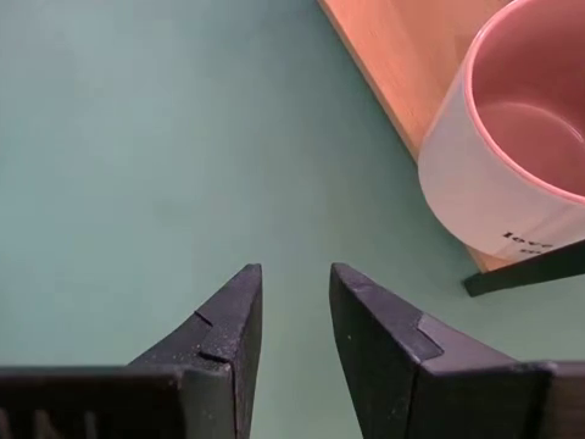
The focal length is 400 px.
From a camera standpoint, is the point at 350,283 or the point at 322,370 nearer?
the point at 350,283

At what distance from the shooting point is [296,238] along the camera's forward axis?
29.2cm

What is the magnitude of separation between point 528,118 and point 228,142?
206 mm

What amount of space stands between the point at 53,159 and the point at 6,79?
0.112 meters

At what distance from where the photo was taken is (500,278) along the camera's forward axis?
21.7 centimetres

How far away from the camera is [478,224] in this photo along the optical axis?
0.619 feet

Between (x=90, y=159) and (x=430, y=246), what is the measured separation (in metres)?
0.283

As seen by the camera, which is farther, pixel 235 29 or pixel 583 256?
pixel 235 29

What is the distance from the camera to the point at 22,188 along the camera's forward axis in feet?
1.082

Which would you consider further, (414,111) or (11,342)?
(11,342)

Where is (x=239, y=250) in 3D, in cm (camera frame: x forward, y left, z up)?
(29.4, 4.0, -2.3)

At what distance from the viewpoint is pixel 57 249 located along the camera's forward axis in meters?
0.310

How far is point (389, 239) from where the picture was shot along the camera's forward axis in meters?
0.285

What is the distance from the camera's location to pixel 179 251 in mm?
299

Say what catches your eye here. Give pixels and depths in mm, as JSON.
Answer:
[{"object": "pink-inside mug", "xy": [544, 134], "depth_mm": 227}]

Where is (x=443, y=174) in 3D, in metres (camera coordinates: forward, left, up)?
(0.191, -0.070, 0.021)

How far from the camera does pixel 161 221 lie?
0.307 m

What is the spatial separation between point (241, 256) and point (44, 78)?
10.45 inches
